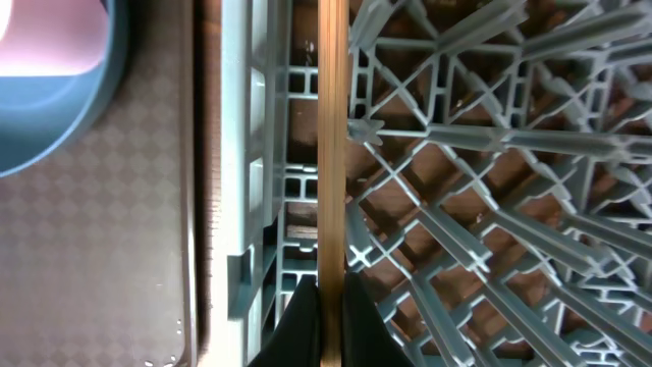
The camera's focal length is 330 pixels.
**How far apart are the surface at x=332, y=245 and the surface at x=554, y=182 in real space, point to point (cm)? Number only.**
19.4

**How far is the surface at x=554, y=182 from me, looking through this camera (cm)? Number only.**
20.9

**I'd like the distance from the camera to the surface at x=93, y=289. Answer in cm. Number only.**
24.8

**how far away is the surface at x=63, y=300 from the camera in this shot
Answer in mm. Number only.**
249

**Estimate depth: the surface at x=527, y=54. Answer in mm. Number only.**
198

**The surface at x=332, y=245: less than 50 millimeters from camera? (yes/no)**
no

